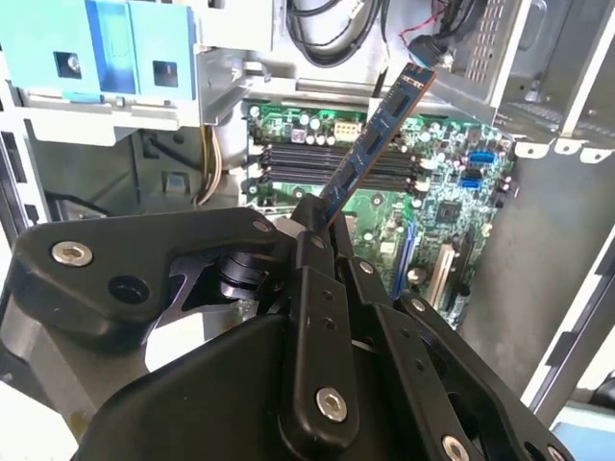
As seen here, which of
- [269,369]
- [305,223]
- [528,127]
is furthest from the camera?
[528,127]

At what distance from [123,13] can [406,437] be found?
0.187m

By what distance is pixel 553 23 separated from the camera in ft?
0.986

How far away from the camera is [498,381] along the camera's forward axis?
0.095 m

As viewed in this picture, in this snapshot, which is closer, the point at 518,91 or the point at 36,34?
the point at 36,34

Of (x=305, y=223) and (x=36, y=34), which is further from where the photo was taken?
(x=36, y=34)

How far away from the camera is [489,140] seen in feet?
1.103

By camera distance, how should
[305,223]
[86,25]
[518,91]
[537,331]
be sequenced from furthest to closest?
[518,91] → [537,331] → [86,25] → [305,223]

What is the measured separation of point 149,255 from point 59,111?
0.486 feet

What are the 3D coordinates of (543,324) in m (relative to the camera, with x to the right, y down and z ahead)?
(0.186, 0.074, 0.296)

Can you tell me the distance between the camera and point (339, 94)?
1.084 ft

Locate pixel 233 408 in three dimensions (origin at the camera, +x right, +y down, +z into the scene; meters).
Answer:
(-0.012, 0.030, 0.062)

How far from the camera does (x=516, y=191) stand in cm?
34.1

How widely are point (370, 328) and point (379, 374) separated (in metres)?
0.013

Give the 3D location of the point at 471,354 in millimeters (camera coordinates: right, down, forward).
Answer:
(45, 34, 103)

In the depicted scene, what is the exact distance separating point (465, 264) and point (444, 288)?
3.4cm

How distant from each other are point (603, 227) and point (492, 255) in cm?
13.9

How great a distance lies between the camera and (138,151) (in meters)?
0.354

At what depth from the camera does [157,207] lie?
377 millimetres

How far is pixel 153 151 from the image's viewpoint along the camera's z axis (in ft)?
1.163

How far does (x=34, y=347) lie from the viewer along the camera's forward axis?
6.7cm

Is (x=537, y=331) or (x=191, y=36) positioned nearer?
(x=191, y=36)

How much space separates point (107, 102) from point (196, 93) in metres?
0.046
